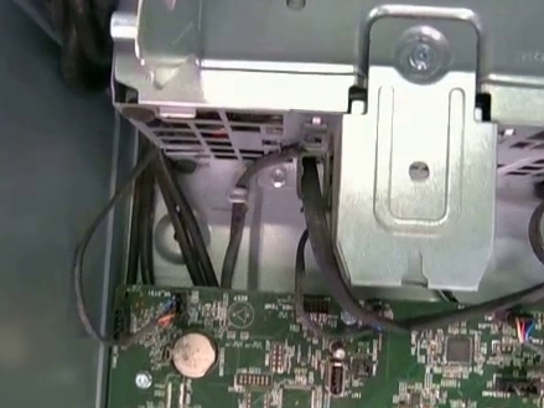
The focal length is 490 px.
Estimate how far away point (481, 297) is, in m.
0.244
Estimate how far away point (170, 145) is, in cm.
21.7
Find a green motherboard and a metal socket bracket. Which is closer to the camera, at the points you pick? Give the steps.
Green motherboard: pixel (456, 404), depth ~ 23.0 cm
Metal socket bracket: pixel (418, 154), depth ~ 15.2 cm
Compare the depths: 15.2 < 23.0
Closer: metal socket bracket
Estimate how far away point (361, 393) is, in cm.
23.1
